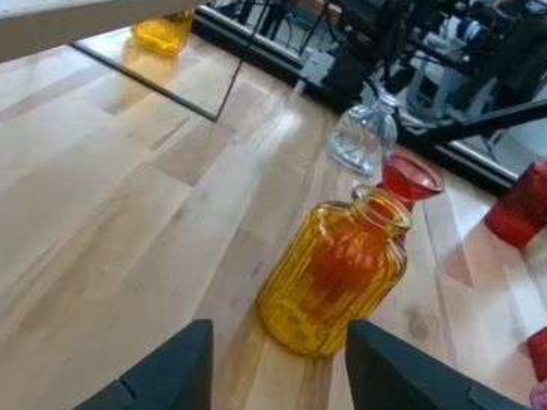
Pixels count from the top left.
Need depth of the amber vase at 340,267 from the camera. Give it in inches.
roughly 9.8 inches

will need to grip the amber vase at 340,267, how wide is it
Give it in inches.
roughly 2.3 inches

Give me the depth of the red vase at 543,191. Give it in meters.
roughly 0.538 meters

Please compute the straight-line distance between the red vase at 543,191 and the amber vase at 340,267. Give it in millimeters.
roughly 415 millimeters

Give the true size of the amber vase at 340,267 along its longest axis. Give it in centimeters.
roughly 10.0 centimeters

